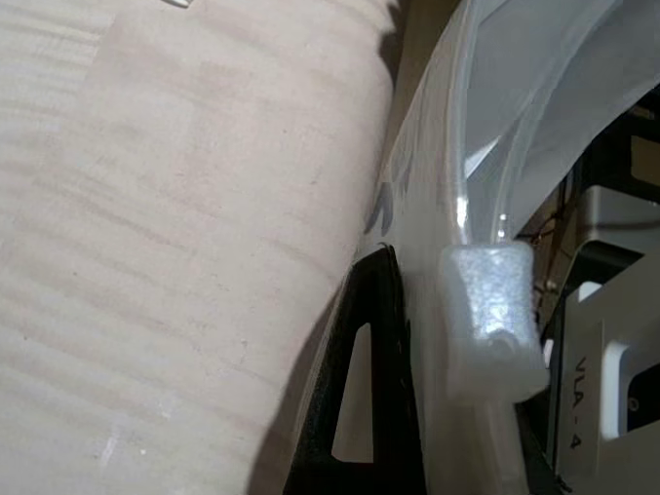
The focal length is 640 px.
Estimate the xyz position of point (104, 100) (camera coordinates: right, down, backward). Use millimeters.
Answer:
(-90, -59, -262)

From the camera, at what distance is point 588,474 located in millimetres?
364

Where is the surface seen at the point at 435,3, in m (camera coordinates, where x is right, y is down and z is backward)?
(0.058, -0.132, -0.351)

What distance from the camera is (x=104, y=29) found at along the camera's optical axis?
0.279 meters

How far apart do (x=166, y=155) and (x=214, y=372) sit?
92 mm

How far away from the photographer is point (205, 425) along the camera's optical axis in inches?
8.32

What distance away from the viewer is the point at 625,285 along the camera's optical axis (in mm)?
391

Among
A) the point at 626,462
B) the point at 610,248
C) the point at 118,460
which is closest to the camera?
the point at 118,460

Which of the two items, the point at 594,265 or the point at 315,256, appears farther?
the point at 594,265

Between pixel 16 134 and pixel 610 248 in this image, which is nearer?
pixel 16 134

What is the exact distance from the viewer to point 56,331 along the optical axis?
214 mm

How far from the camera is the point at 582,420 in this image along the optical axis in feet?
1.275

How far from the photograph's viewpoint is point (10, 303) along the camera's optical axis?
0.215 meters

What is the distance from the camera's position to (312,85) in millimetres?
293

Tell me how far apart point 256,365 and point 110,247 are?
2.70 inches

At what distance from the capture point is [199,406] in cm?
21.4

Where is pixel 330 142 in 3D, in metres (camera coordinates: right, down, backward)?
(0.001, -0.045, -0.281)

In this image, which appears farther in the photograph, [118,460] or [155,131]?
[155,131]

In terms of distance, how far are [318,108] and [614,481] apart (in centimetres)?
25.5

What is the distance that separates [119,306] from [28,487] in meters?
0.065

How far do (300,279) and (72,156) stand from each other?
99 mm

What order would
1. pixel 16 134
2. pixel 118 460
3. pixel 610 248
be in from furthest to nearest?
pixel 610 248
pixel 16 134
pixel 118 460

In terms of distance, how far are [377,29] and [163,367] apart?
0.659 ft
